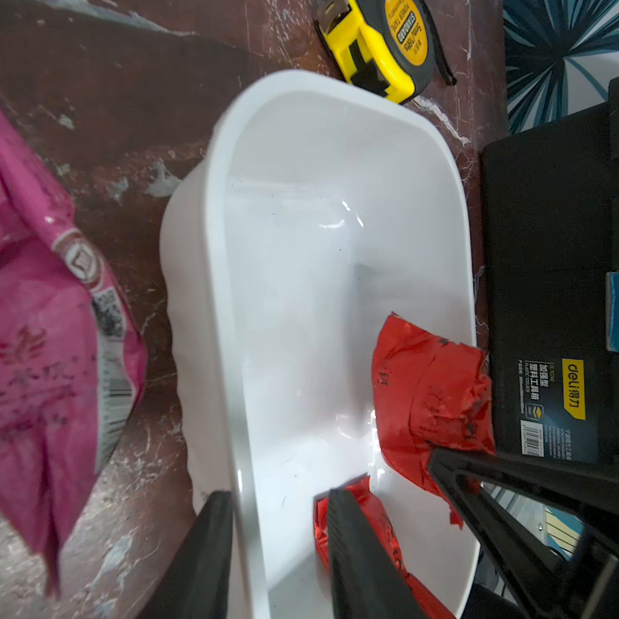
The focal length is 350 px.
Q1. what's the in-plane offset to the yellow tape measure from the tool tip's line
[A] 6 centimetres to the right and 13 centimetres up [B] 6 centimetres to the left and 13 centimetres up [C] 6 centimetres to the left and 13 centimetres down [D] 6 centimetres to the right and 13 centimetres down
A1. A

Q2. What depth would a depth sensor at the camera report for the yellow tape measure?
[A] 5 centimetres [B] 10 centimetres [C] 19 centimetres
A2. C

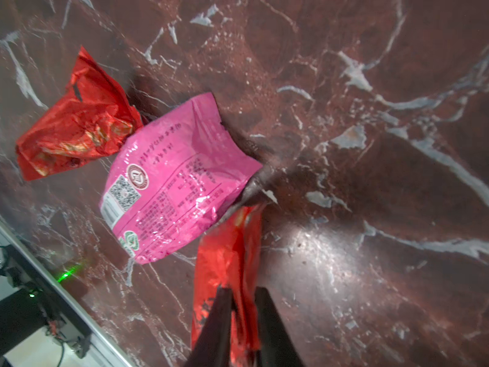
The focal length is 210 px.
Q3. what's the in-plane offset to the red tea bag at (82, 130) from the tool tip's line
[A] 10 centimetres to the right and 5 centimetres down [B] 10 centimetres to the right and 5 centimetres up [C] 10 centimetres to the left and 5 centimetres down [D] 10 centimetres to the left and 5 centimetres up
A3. D

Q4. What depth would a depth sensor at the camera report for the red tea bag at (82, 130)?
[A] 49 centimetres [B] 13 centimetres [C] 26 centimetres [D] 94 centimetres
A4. B

